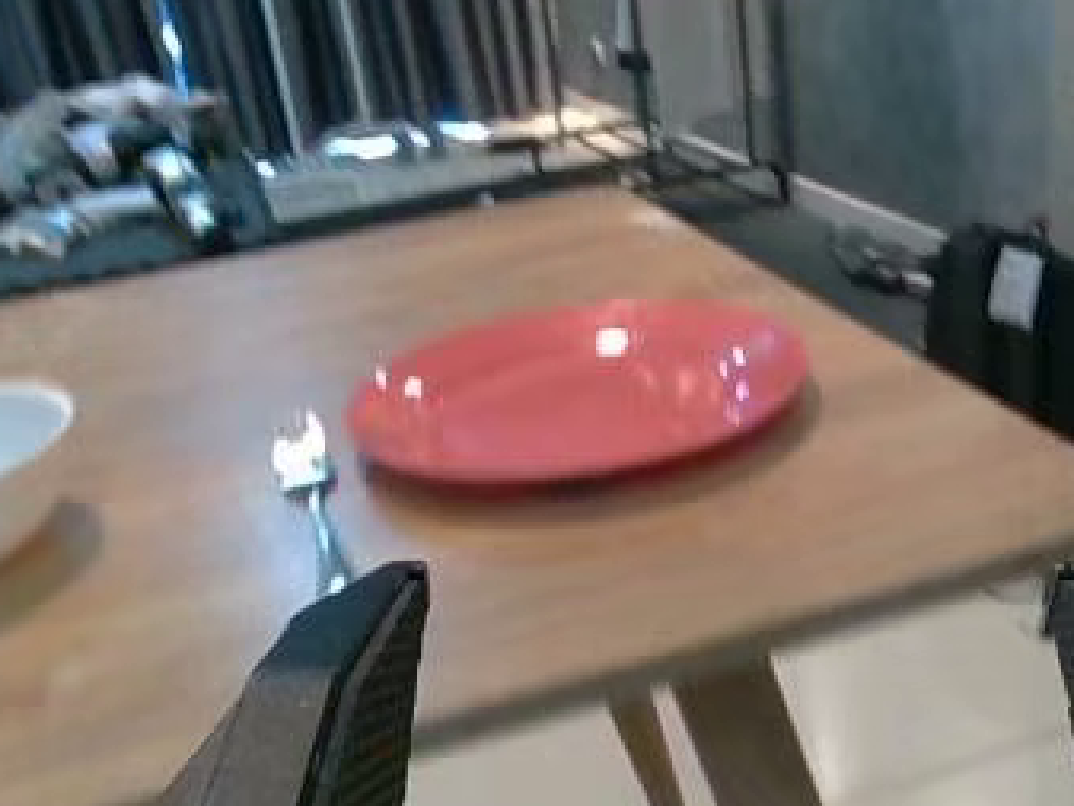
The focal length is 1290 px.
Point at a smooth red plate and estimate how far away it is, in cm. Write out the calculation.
Pixel: (486, 380)
Opposite edges: (353, 425), (807, 360)
Apparent span = sqrt((807 - 353)^2 + (425 - 360)^2) = 459 px
True span ≈ 19.5 cm
Depth = focal length * true span / apparent span = 1290 * 19.5 / 459 = 54.8 cm
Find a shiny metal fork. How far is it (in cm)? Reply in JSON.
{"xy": [301, 466], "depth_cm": 52.6}
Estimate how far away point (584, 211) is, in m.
0.91
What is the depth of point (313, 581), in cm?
44.2
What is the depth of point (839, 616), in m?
0.40
